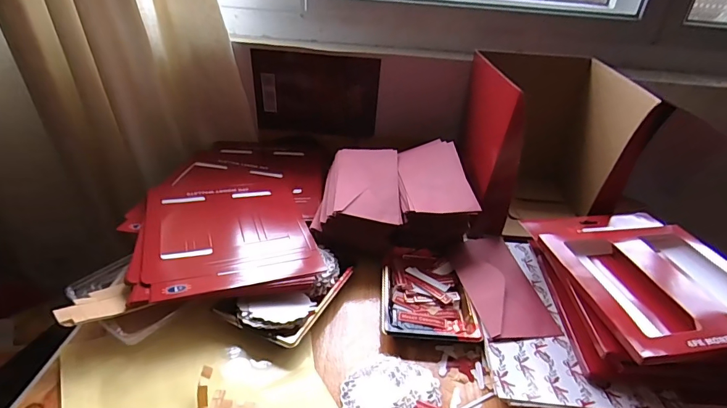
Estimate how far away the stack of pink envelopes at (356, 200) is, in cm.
63.8
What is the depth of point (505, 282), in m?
0.535
